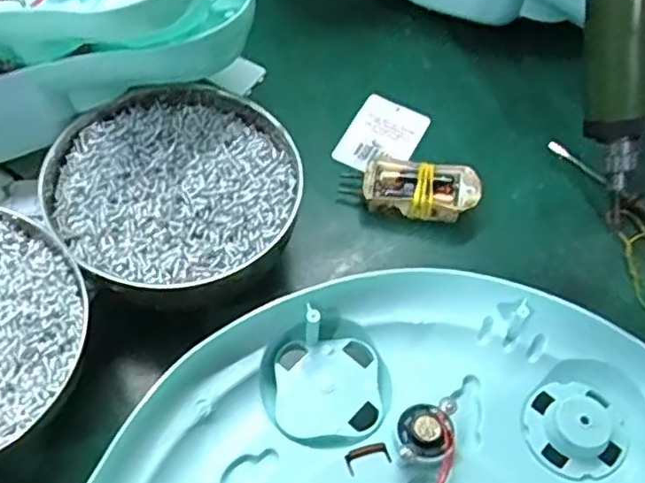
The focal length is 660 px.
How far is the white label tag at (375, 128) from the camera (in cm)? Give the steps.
Edge pixels: (400, 104), (360, 171)
Real size ≈ 5.7 cm
Size in pixels = √((400 - 360)² + (171 - 104)²) = 78 px
Distance = focal length · real size / size in pixels = 660 · 5.7 / 78 = 48.2 cm
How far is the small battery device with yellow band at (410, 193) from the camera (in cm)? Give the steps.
Edge pixels: (342, 181), (481, 198)
Real size ≈ 9.7 cm
Size in pixels = √((481 - 342)² + (198 - 181)²) = 140 px
Distance = focal length · real size / size in pixels = 660 · 9.7 / 140 = 45.7 cm
